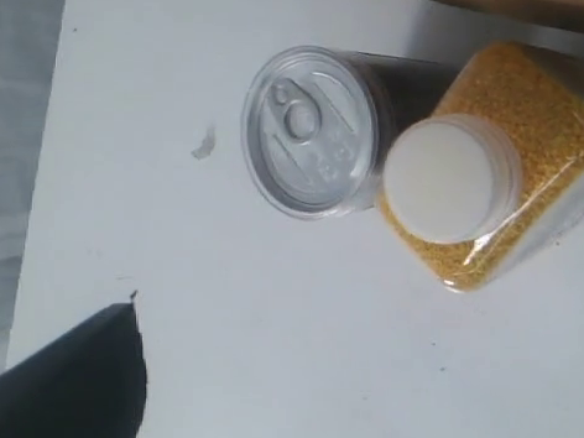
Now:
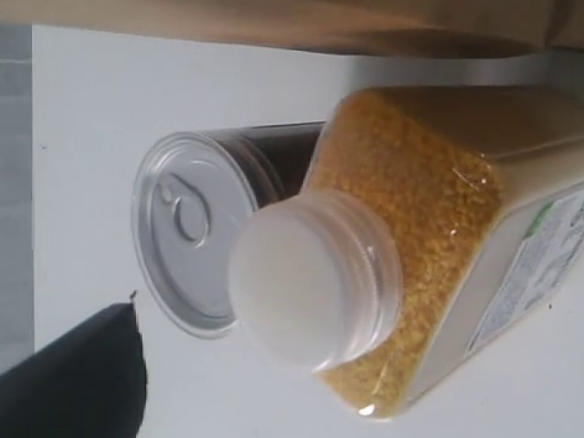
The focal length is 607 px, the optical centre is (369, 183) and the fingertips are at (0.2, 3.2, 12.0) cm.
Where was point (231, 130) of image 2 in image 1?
[345, 52]
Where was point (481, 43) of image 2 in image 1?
out of view
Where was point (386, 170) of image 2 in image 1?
[516, 107]
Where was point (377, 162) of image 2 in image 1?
[509, 100]
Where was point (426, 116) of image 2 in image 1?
[554, 71]
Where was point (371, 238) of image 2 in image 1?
[509, 154]
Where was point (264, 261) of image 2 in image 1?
[424, 158]
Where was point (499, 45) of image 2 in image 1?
out of view
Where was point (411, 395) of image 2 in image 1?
[490, 277]
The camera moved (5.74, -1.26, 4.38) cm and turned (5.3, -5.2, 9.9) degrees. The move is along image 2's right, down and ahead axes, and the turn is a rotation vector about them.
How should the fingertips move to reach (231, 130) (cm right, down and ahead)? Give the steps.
In image 1: (345, 52)
Lens distortion: small
Corrected for the turn = (345, 52) rotated by (-5.3, 5.2, -9.9) degrees = (383, 111)
Shift in x = 383 - 231 = 152 px
Pixels from centre = 383 - 369 = 14 px
Depth = (focal length * move right - pixels from centre * move ahead) / shift = (607 * 5.74 - 14 * 4.38) / 152 = (3484.18 - 61.32) / 152 = 3422.86 / 152 = 22.5 cm
Right of the camera = (x - centre x) * depth / focal length = (231 - 369) * 22.5 / 607 = -5.1 cm
Down from the camera = (y - centre y) * depth / focal length = (130 - 183) * 22.5 / 607 = -2.0 cm
Offset = (right, down, depth) - fingertips = (-5.1, -2.0, 22.5) - (0.2, 3.2, 12.0) = (-5.3, -5.2, 10.5) cm
Between the fingers? no
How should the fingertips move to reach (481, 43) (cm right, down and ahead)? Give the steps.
In image 1: out of view, so can't triangulate
Depth by eye ≈ 16.3 cm
Right of the camera = (x - centre x) * depth / focal length = (481 - 369) * 16.3 / 607 = 3.0 cm
Down from the camera = (y - centre y) * depth / focal length = (43 - 183) * 16.3 / 607 = -3.8 cm
Offset = (right, down, depth) - fingertips = (3.0, -3.8, 16.3) - (0.2, 3.2, 12.0) = (2.8, -7.0, 4.3) cm
Between the fingers? no
